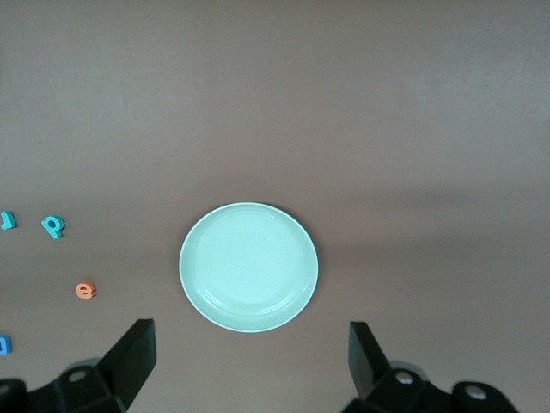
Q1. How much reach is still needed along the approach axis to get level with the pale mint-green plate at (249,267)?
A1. ~32.5 centimeters

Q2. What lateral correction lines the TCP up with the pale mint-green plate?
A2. Left: 2.7 centimeters

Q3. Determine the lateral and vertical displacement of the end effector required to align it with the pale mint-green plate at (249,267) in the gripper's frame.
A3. Left: 2.7 centimeters and down: 6.6 centimeters

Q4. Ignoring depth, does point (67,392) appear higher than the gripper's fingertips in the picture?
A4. No

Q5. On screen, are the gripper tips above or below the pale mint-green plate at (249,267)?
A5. Below

